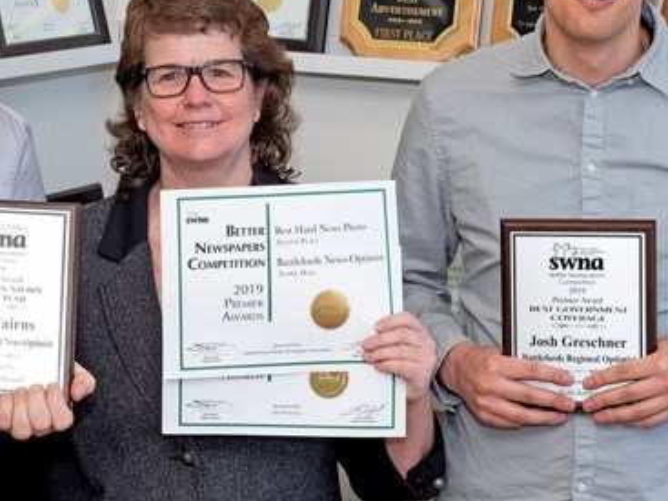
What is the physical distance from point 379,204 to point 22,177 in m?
0.47

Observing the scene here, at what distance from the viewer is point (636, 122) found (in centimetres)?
235

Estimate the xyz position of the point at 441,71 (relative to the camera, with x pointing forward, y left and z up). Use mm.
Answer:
(2489, -155, 259)

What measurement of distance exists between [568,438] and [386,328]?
34 cm

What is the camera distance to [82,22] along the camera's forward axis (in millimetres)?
3436

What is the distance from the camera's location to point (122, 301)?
2.21m

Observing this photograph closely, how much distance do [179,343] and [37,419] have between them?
0.74 feet

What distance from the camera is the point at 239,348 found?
7.08 feet

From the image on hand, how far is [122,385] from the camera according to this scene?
2.19 meters

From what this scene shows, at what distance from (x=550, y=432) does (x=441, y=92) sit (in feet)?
1.67

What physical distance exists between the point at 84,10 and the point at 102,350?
4.62ft

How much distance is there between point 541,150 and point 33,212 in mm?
732

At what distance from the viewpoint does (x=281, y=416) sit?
7.10 ft

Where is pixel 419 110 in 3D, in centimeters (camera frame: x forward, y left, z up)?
(248, -12, 20)

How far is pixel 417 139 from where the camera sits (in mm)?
2466

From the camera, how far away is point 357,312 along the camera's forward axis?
218 centimetres

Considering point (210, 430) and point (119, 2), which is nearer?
point (210, 430)

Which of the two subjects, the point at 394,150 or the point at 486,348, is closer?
the point at 486,348

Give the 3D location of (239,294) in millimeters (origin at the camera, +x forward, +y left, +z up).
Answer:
(2153, 120, -55)

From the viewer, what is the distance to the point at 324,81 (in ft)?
12.0

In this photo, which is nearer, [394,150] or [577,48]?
[577,48]
